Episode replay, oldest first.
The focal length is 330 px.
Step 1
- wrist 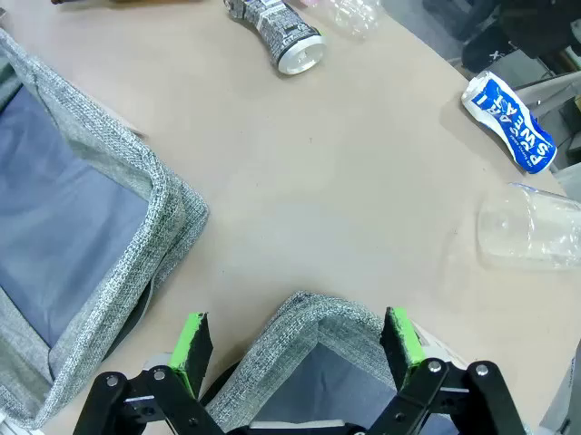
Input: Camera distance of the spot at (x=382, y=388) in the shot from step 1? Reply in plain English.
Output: About 254 mm from the camera.
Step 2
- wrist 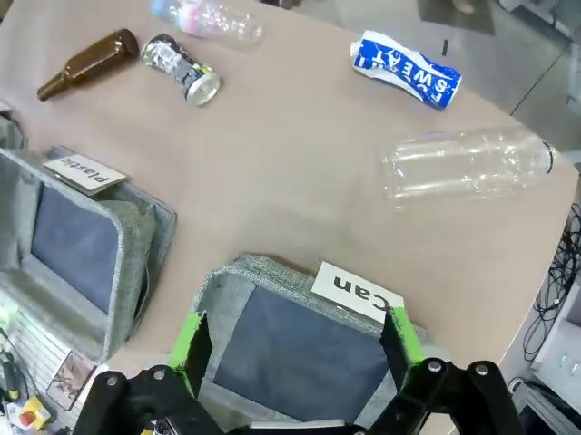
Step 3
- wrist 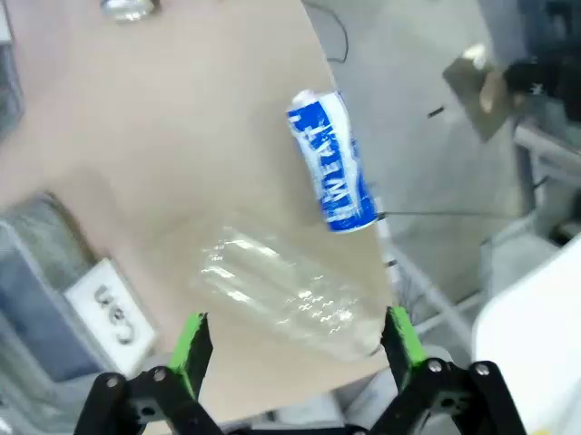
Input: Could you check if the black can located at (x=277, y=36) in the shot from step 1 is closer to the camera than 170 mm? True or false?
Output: False
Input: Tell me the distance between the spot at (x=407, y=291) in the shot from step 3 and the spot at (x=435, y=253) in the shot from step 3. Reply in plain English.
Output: About 220 mm, straight-line.
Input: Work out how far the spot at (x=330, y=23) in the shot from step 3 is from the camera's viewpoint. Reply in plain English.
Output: 1044 mm, roughly.
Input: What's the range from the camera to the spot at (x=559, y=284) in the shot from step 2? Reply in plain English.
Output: The camera is 1156 mm from the spot at (x=559, y=284) in the shot from step 2.
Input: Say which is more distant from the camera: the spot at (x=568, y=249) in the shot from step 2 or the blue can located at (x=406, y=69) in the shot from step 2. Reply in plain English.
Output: It would be the spot at (x=568, y=249) in the shot from step 2.
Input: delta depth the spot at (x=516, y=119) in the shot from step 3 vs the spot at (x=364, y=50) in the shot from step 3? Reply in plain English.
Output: About 165 mm further away.
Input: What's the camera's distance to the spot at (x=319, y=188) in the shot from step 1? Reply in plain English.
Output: It's roughly 281 mm from the lens.
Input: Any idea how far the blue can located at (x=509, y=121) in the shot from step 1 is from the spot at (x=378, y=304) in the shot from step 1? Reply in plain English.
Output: Close to 246 mm.
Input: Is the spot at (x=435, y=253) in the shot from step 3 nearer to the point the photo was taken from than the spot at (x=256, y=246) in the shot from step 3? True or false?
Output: False
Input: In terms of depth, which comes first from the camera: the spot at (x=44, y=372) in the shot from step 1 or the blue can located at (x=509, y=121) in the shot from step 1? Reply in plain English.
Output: Looks like the spot at (x=44, y=372) in the shot from step 1.
